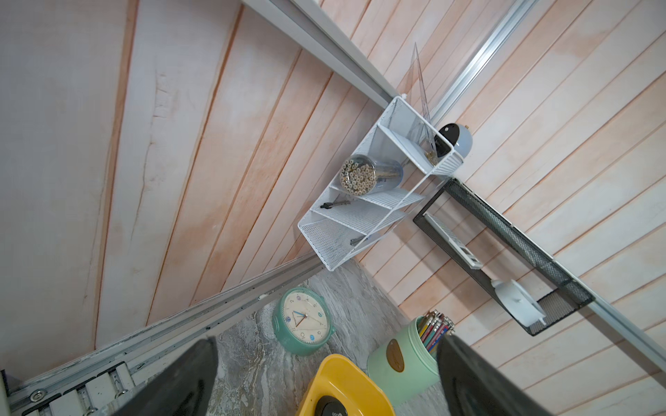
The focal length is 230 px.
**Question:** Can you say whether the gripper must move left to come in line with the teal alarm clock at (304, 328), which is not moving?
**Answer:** yes

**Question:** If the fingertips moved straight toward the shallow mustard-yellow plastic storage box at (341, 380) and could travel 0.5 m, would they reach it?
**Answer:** yes

